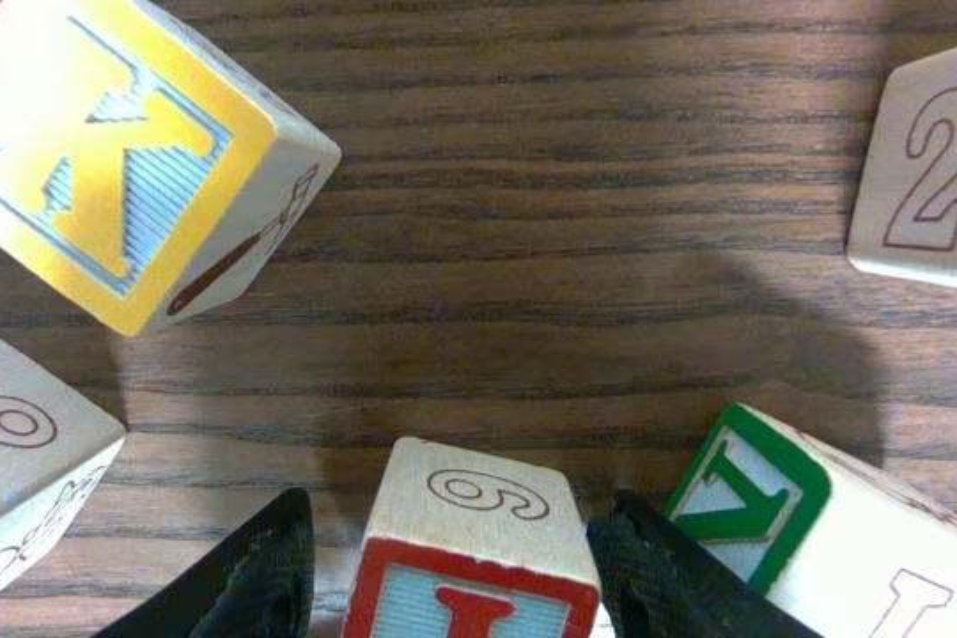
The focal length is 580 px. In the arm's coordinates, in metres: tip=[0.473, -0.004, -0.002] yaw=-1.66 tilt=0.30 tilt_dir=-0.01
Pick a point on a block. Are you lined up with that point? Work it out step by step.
Block: pixel (0, 445)
Spot straight below the gripper: (447, 523)
Offset right in the picture ≈ -0.062 m
Offset up in the picture ≈ 0.019 m
Picture right, in the arm's axes = (cos(yaw), sin(yaw)) = (cos(-1.66), sin(-1.66)) = (-0.089, -0.996)
Picture up, in the arm's axes = (-sin(yaw), cos(yaw)) = (0.996, -0.089)
Move = offset right × picture right + offset up × picture up = -0.062 × (-0.089, -0.996) + 0.019 × (0.996, -0.089) = (0.024, 0.060) m
New position = tip + move = (0.473, -0.004) + (0.024, 0.060) = (0.497, 0.056) m
Distance to move = √(0.024² + 0.060²) = 0.065 m
Lined up (within 0.02 m)? 0.065 ≥ 0.02, so no
